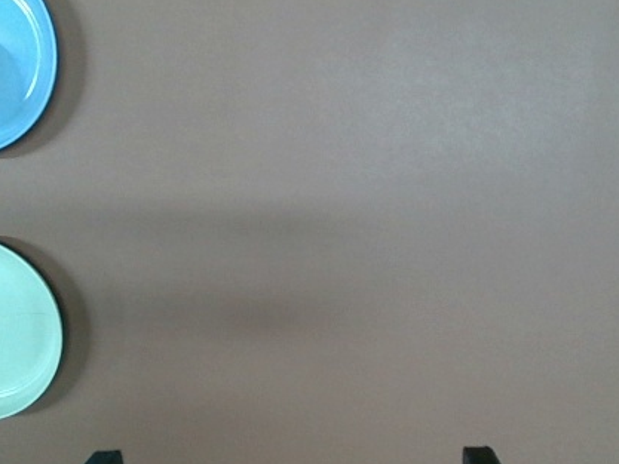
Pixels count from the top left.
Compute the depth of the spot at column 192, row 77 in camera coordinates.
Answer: 22 inches
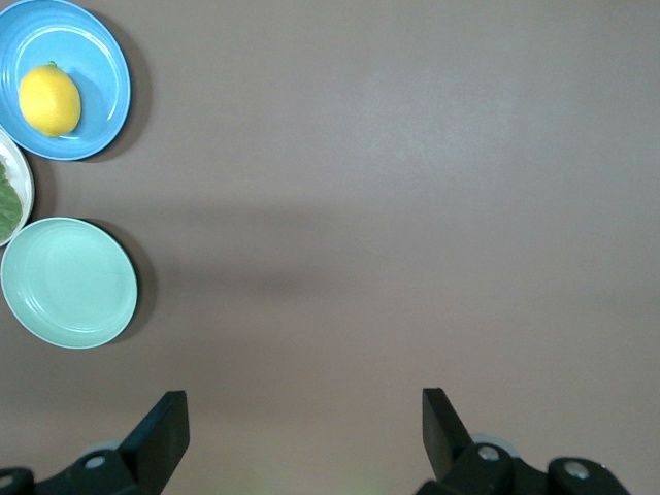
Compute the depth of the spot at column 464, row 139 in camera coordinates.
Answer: 21 inches
